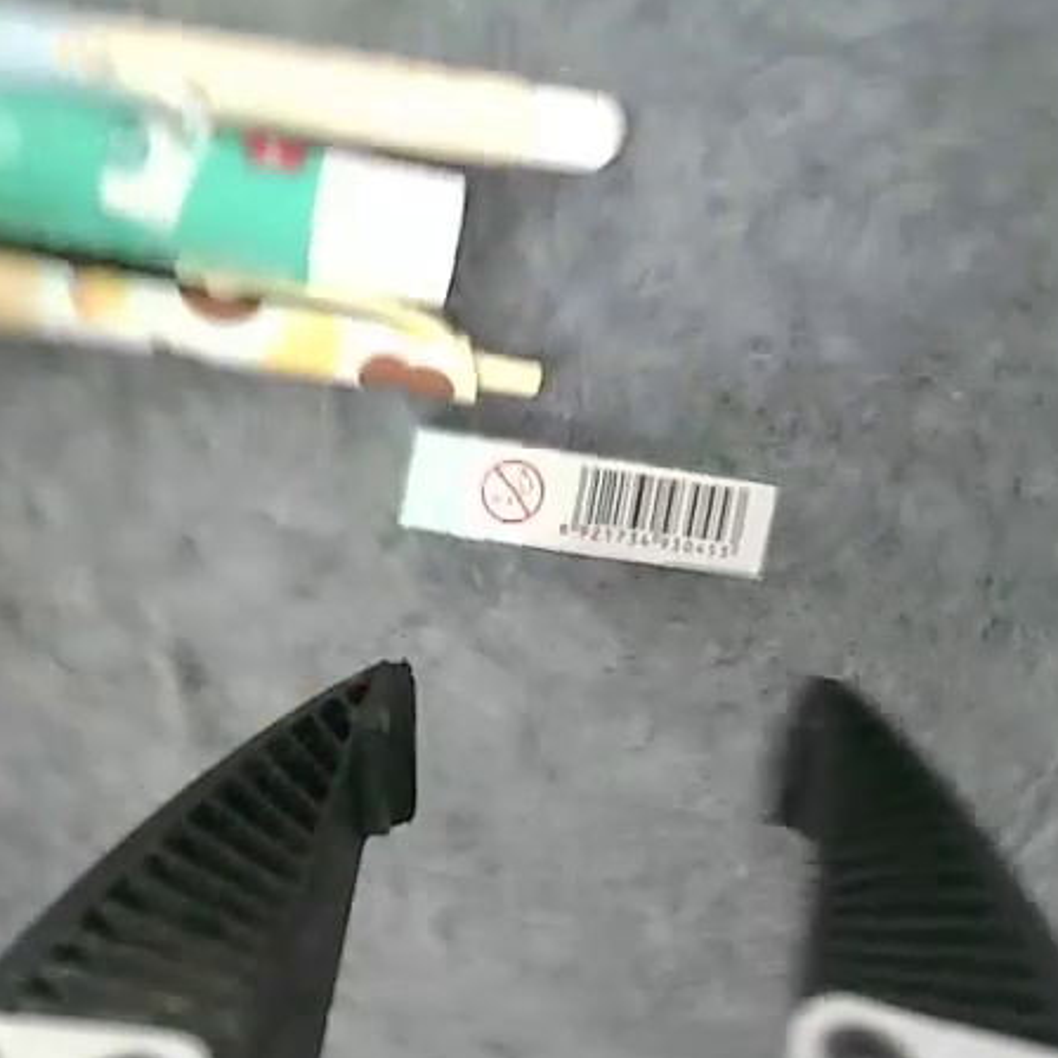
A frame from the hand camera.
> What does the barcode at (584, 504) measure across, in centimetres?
1.1
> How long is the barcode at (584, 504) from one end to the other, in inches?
1.1
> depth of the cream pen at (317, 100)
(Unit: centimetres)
16.9
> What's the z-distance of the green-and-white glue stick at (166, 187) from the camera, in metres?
0.155
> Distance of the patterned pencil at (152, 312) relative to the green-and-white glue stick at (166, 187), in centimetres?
2.0
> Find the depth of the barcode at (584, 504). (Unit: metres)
0.173
